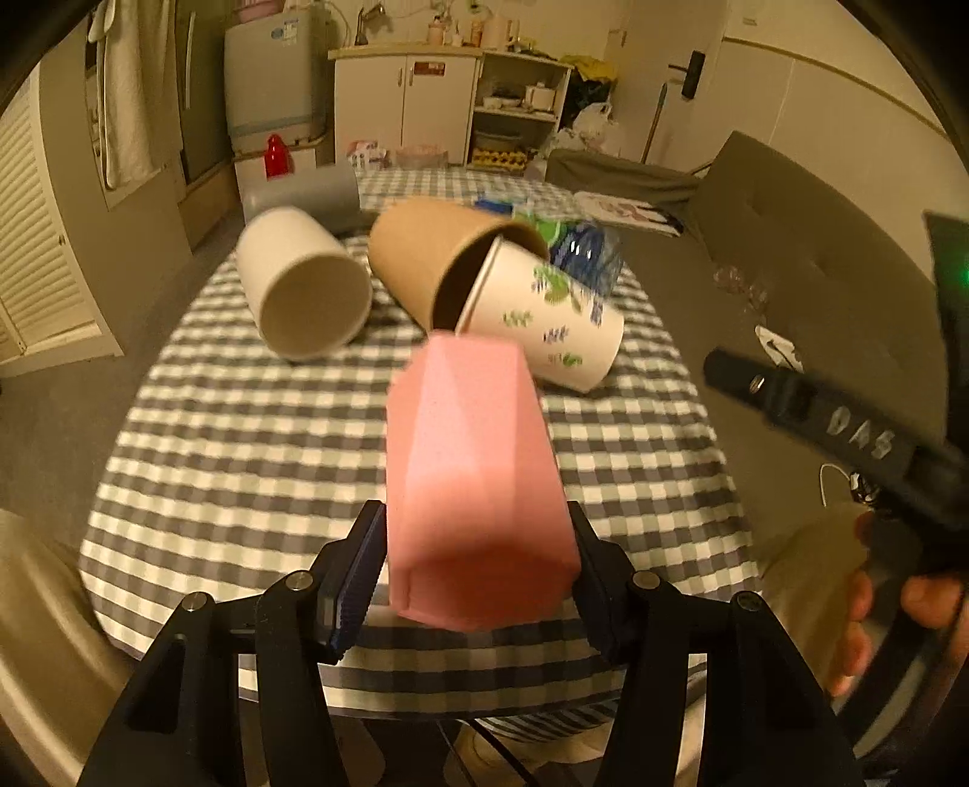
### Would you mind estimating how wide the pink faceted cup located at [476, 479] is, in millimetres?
Roughly 48 mm.

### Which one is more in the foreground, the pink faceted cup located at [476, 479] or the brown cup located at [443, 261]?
The pink faceted cup is the nearer one.

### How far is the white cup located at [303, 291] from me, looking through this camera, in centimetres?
It's roughly 17.9 cm from the lens.

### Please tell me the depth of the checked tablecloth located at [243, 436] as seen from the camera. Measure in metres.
Roughly 0.173 m.

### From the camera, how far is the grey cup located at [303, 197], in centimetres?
Estimated at 25.1 cm.

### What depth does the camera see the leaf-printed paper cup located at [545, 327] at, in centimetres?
Maybe 17.5 cm.

